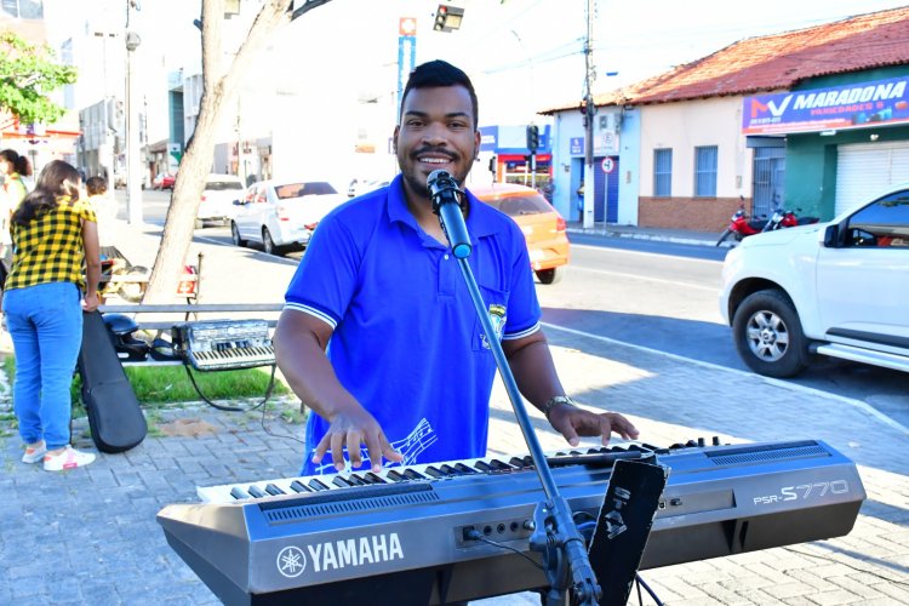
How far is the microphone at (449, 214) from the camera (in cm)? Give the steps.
Opposite edges: (439, 169), (466, 259)
Real size across the view ~ 18.0 cm
Size in the image = sqrt((466 - 439)**2 + (259 - 169)**2) = 94 px
Focal length ~ 980 px
Distance from the camera = focal length * real size / size in the image = 980 * 18.0 / 94 = 187.7 cm
